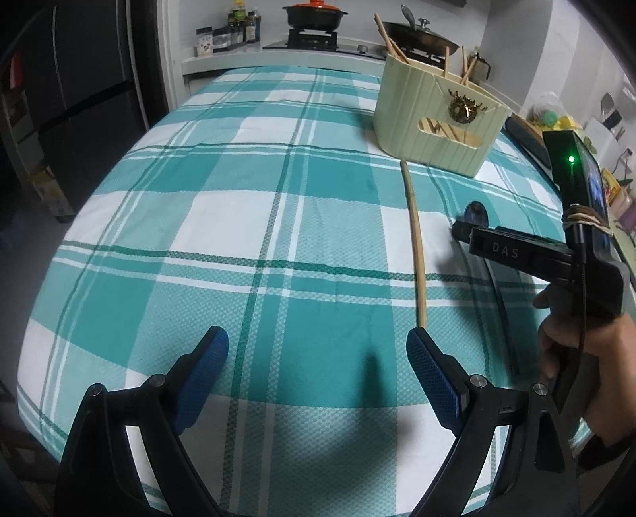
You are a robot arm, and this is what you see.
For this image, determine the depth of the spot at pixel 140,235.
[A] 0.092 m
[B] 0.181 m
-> B
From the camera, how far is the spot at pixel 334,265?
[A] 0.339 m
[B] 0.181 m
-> B
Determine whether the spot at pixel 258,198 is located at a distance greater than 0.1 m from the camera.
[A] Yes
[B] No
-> A
